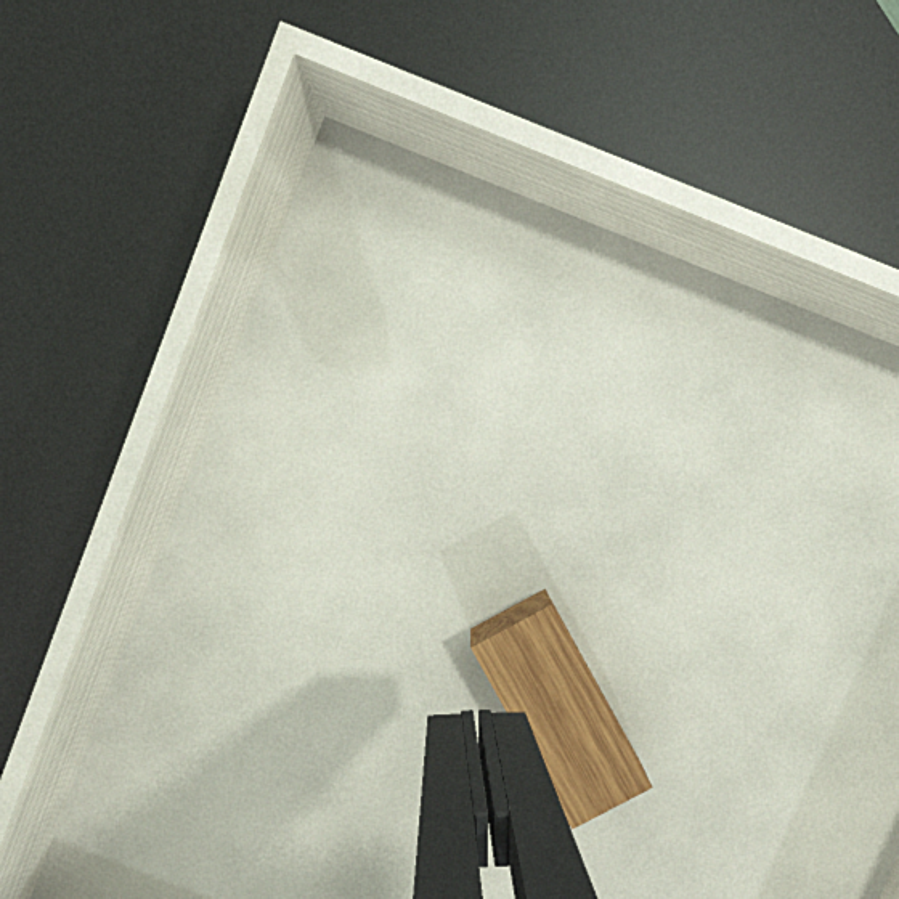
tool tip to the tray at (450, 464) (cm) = 7.0
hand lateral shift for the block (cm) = 2.2 to the right
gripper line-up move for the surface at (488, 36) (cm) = 0.9 to the right, 13.9 up
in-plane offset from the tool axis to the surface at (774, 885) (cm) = 8.0 to the right, 7.0 down
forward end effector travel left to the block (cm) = 3.5
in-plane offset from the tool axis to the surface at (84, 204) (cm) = 9.3 to the left, 9.9 up
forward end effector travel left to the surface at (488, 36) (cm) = 7.9
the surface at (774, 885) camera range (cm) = 19.8
